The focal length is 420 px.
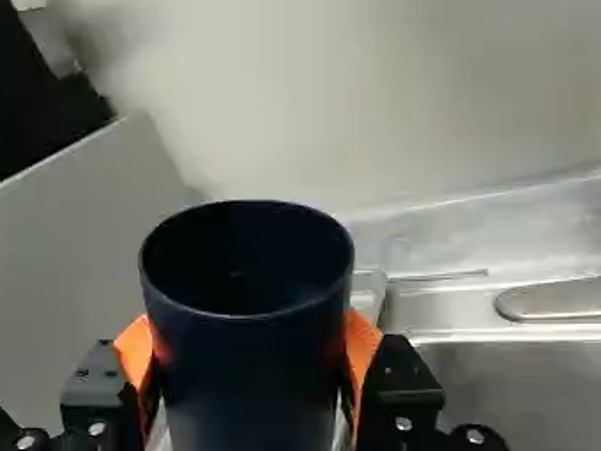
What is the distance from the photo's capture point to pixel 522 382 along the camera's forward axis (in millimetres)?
450

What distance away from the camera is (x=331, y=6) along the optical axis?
478 millimetres

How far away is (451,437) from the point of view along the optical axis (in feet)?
0.422

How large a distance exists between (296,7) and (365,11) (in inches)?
3.03

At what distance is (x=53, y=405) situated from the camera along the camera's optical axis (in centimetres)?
36.1

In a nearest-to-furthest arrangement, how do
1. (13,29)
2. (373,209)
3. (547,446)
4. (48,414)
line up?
(48,414) → (13,29) → (547,446) → (373,209)

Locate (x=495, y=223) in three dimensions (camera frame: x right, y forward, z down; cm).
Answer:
(22.1, 52.0, -0.1)

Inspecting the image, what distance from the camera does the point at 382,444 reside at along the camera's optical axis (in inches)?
4.83

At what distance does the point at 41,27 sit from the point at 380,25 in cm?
39.0

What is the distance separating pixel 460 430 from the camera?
128mm

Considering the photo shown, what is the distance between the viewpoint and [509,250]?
1.725 ft

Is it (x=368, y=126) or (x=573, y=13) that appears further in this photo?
(x=368, y=126)

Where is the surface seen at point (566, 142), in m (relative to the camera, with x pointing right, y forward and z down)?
(0.273, 0.481, -0.085)

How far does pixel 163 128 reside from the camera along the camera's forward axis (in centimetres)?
62.2

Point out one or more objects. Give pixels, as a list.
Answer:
- dark blue cup (248, 450)

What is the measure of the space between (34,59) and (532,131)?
1.771 ft

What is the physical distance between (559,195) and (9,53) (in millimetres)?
594

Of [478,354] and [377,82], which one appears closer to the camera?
[478,354]
